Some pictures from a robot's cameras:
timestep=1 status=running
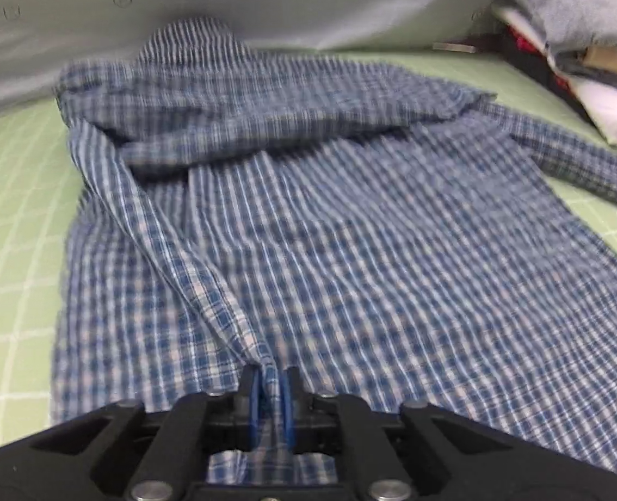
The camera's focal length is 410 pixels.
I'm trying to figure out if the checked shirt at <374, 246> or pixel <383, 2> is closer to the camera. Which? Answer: checked shirt at <374, 246>
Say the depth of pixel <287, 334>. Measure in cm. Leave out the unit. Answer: 21.9
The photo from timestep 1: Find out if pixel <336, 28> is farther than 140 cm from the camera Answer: No
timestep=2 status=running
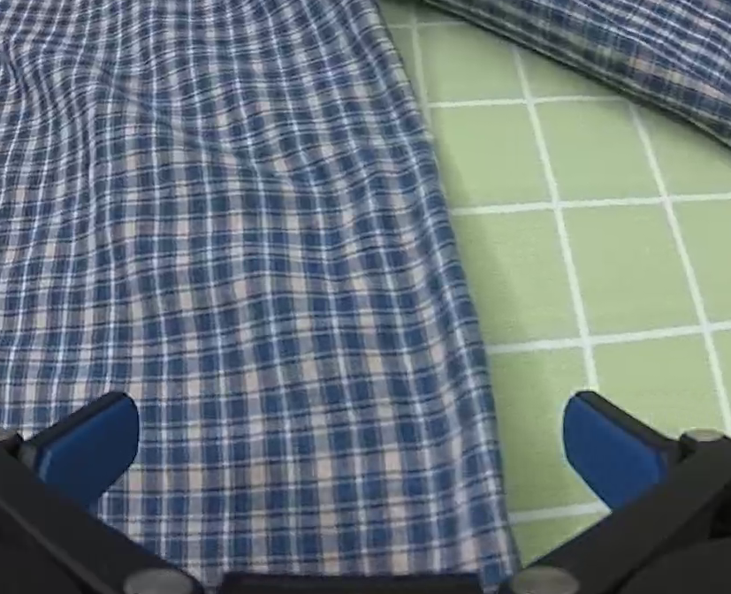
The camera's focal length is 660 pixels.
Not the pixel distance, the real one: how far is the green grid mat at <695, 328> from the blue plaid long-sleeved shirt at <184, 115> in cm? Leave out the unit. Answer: 19.2
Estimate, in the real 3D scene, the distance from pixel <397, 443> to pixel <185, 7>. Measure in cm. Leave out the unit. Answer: 21.4
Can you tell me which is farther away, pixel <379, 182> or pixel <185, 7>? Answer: pixel <185, 7>
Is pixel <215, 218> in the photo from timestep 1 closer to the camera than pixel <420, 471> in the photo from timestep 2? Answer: No
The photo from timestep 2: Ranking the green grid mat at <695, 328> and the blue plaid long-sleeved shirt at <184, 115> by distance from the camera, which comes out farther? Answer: blue plaid long-sleeved shirt
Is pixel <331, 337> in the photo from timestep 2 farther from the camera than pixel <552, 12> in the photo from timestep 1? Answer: No
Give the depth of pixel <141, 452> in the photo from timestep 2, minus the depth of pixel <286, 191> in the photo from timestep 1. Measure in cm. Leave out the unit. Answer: -13.0
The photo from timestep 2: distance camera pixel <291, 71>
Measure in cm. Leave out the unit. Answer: 23.9
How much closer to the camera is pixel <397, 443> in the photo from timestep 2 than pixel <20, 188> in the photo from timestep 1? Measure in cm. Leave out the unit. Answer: 18.0
